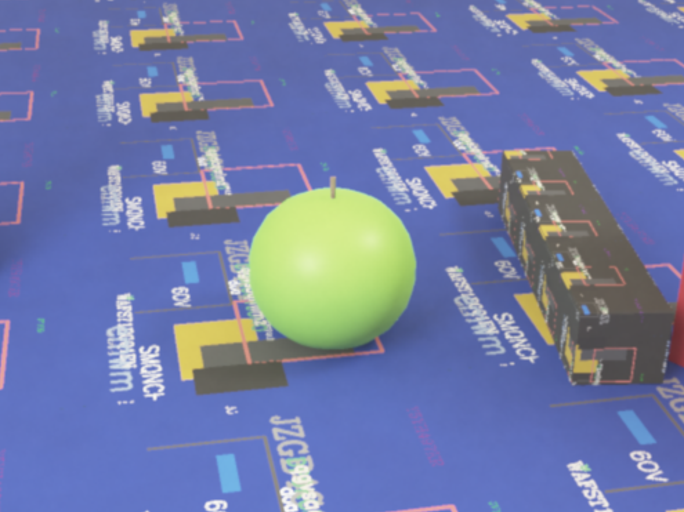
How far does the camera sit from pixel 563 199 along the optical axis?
0.614m

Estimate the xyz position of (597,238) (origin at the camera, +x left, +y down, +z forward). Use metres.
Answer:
(-0.126, -0.009, 0.573)

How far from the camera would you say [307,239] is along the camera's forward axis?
510 millimetres

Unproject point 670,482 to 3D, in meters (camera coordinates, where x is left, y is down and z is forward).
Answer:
(-0.130, 0.090, 0.464)

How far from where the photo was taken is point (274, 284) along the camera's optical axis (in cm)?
51.6

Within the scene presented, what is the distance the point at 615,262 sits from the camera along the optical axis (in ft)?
1.803

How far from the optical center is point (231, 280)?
608 mm

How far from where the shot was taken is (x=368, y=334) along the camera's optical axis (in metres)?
0.526

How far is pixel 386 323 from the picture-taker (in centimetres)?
52.7

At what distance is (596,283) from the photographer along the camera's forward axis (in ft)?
1.741

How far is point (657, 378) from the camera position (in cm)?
52.4

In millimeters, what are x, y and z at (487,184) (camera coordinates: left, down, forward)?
(-91, -45, 727)
